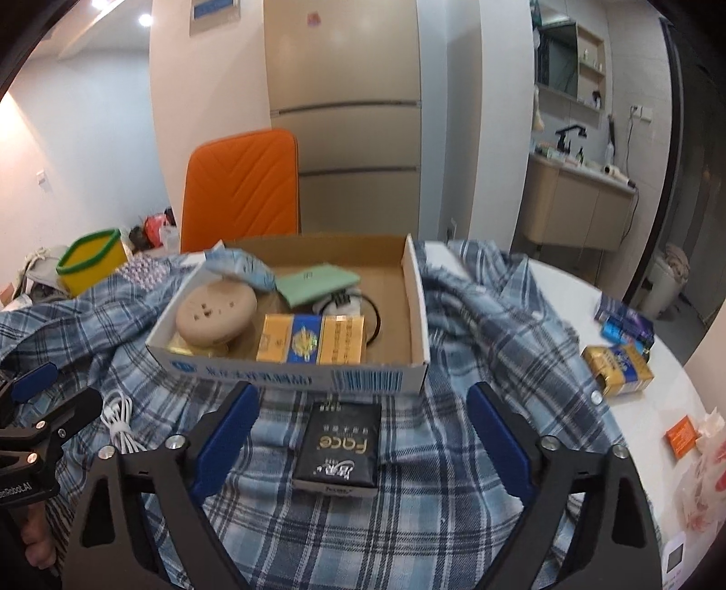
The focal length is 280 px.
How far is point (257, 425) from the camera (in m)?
0.177
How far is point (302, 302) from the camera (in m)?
0.240
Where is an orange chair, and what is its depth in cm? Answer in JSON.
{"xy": [243, 182], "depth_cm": 53.4}
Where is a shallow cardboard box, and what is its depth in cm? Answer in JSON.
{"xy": [363, 379], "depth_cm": 18.9}
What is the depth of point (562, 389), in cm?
15.6
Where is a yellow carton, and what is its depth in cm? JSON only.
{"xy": [311, 339], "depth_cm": 21.3}
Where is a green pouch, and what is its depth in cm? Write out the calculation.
Location: (318, 284)
Edge pixels: (279, 293), (356, 274)
Span in the image = sqrt((356 - 279)^2 + (293 - 274)^2) = 79 px
Actual span: about 7.6 cm
Distance from the camera = focal length * actual span / span in the image = 280 * 7.6 / 79 = 26.9 cm
